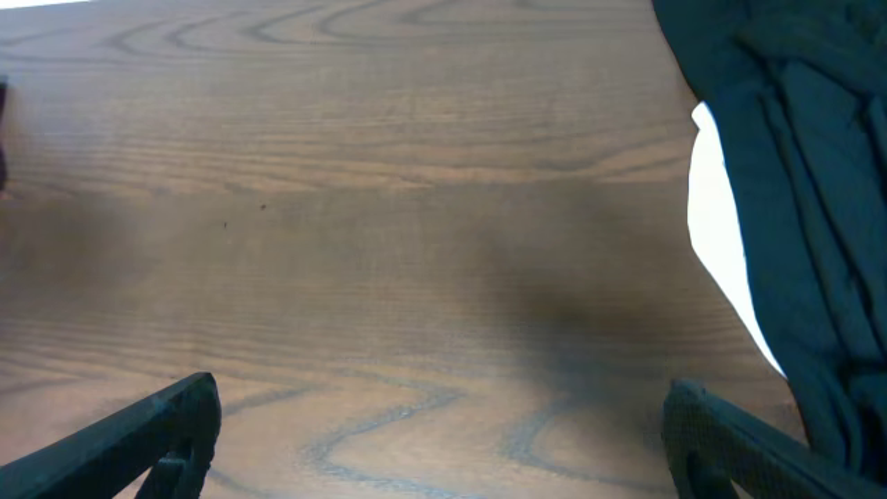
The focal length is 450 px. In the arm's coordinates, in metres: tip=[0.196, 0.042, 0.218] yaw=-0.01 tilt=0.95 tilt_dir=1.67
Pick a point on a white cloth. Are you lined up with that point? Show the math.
White cloth: pixel (713, 221)
Spot straight below the gripper: (493, 474)
Error right in the picture ≈ 0.179 m
Error up in the picture ≈ 0.176 m
Picture right, in the arm's axes = (cos(yaw), sin(yaw)) = (cos(-0.01), sin(-0.01)) = (1.000, -0.010)
Picture up, in the arm's axes = (-sin(yaw), cos(yaw)) = (0.010, 1.000)
Move = error right × picture right + error up × picture up = 0.179 × (1.000, -0.010) + 0.176 × (0.010, 1.000) = (0.181, 0.174) m
Target = tip + move = (0.196, 0.042) + (0.181, 0.174) = (0.377, 0.216) m
Length of the move = √(0.181² + 0.174²) = 0.251 m
Lined up (within 0.02 m)? 0.251 ≥ 0.02, so no
